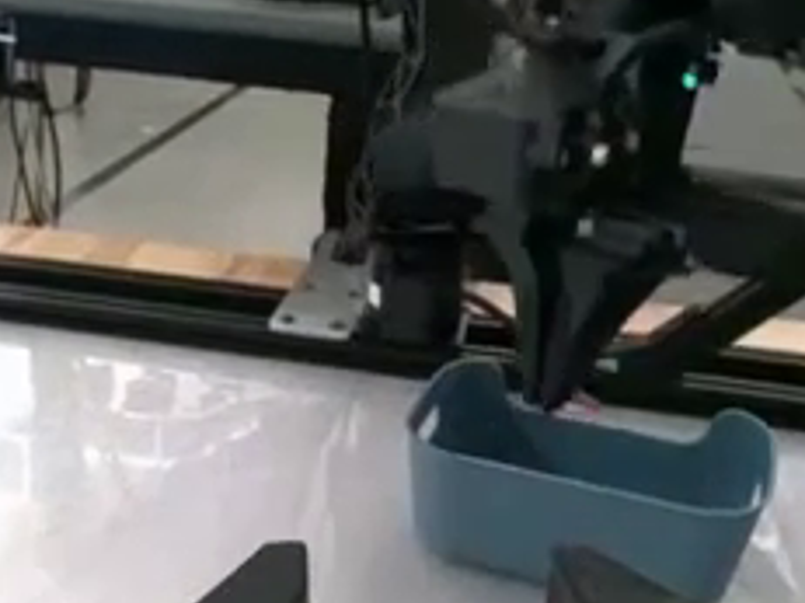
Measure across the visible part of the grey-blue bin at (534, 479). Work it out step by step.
True span ≈ 14.0 cm
Edges: (410, 452), (755, 520)
Span in the image = √((755 - 410)² + (520 - 452)²) = 352 px
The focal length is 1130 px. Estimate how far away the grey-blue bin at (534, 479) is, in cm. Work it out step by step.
Distance from the camera = focal length × true span / span in the image = 1130 × 14.0 / 352 = 44.9 cm
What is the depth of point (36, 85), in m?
1.145
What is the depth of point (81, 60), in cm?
102.0
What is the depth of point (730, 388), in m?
0.651
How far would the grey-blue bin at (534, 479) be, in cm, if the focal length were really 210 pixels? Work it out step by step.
Distance from the camera = focal length × true span / span in the image = 210 × 14.0 / 352 = 8.4 cm
